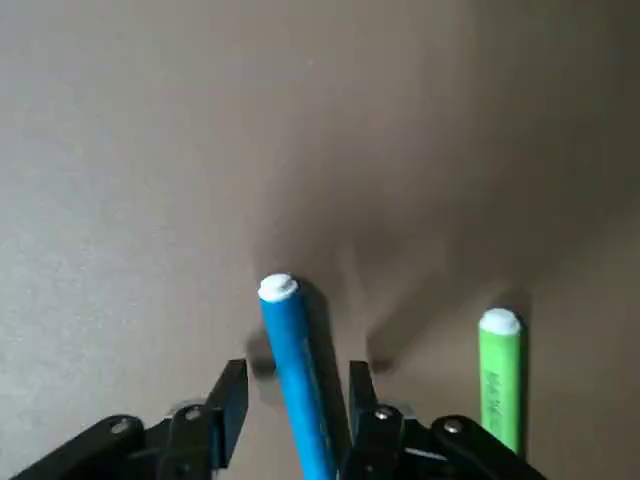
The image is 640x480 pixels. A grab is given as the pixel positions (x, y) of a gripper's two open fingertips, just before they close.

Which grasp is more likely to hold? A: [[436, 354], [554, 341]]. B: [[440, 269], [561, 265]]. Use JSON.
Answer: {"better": "A", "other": "misses"}

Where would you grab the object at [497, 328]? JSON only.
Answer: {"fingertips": [[434, 384], [558, 373]]}

